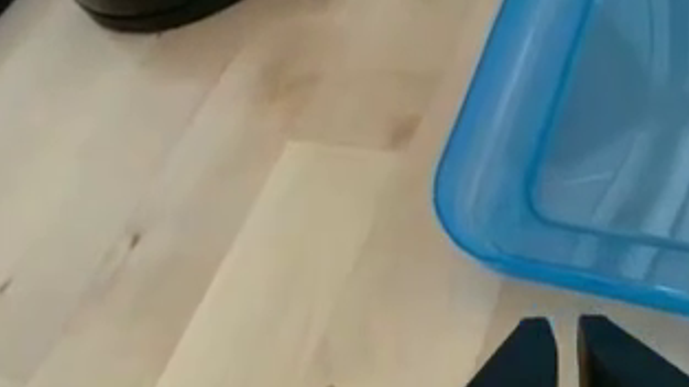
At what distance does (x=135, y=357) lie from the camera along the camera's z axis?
0.235 metres

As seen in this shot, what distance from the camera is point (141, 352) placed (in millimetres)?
235

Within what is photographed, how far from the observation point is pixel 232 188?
26.2cm

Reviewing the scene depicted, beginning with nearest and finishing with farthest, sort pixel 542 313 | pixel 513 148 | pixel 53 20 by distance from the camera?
pixel 542 313 → pixel 513 148 → pixel 53 20

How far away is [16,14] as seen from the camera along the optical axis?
400mm

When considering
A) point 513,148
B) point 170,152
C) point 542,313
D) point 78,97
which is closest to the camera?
point 542,313

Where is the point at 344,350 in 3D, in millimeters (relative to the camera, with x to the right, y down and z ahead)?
(1, 44, 204)

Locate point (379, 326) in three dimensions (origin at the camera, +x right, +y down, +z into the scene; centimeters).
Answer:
(1.1, 3.8, 20.4)

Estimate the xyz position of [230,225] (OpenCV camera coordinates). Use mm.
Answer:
(-37, 11, 252)

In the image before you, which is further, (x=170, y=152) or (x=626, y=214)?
(x=170, y=152)

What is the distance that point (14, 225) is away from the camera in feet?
0.979

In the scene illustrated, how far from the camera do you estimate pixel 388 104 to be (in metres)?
0.255

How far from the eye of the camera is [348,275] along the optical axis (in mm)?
219

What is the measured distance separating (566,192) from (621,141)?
0.076ft

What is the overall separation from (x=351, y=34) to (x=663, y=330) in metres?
0.172

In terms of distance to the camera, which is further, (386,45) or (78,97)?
(78,97)

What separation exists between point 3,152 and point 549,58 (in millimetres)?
232

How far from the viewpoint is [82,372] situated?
0.240m

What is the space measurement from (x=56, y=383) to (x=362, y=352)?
0.336 ft

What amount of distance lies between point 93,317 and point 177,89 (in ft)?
0.334

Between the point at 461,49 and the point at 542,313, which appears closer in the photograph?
the point at 542,313

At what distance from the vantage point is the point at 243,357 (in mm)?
217

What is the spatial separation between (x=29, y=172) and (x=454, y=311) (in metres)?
0.198
